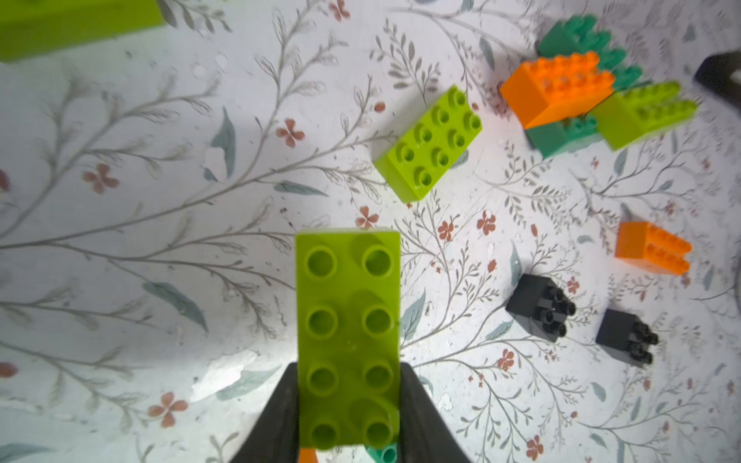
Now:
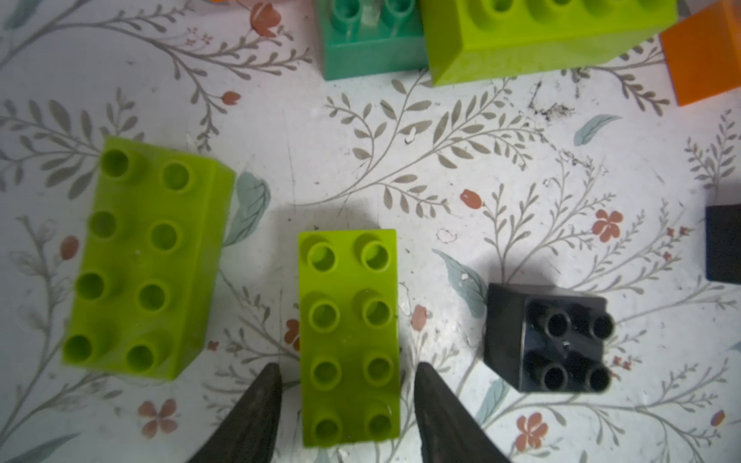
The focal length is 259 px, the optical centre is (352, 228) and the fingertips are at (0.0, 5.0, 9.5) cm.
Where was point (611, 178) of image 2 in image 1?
[582, 266]
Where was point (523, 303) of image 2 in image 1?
[545, 283]
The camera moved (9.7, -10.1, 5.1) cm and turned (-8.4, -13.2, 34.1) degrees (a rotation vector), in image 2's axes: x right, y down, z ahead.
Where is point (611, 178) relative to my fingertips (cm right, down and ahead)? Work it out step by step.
Match in image 1: (582, 266)
Lens distortion: small
Without the rotation = (582, 266) rotated by (8.4, 13.2, -34.1) degrees = (688, 34)
Shift in y = 34 - 178 = -144 px
Pixels from centre = 34 - 228 = -194 px
Depth = (focal length * move down - pixels from centre * move ahead) / shift = (259 * (-10.1) - (-194) * 5.1) / (-144) = (-2615.9 - (-989.4)) / (-144) = -1626.5 / (-144) = 11.3 cm
Right of the camera = (x - centre x) * depth / focal length = (611 - 352) * 11.3 / 259 = 11.3 cm
Down from the camera = (y - centre y) * depth / focal length = (178 - 228) * 11.3 / 259 = -2.2 cm
From the fingertips = (right, down, depth) - fingertips = (11.3, -2.2, 11.3) - (0.0, 5.0, 9.5) = (11.3, -7.2, 1.8) cm
Between the fingers? no
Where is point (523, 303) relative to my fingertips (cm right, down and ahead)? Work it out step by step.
Match in image 1: (545, 283)
Lens distortion: small
Without the rotation = (545, 283) rotated by (8.4, 13.2, -34.1) degrees = (645, 87)
Shift in y = 87 - 303 = -216 px
Pixels from centre = 87 - 228 = -141 px
Depth = (focal length * move down - pixels from centre * move ahead) / shift = (259 * (-10.1) - (-141) * 5.1) / (-216) = (-2615.9 - (-719.1)) / (-216) = -1896.8 / (-216) = 8.8 cm
Right of the camera = (x - centre x) * depth / focal length = (523 - 352) * 8.8 / 259 = 5.8 cm
Down from the camera = (y - centre y) * depth / focal length = (303 - 228) * 8.8 / 259 = 2.5 cm
From the fingertips = (right, down, depth) - fingertips = (5.8, 2.5, 8.8) - (0.0, 5.0, 9.5) = (5.8, -2.5, -0.7) cm
Between the fingers? no
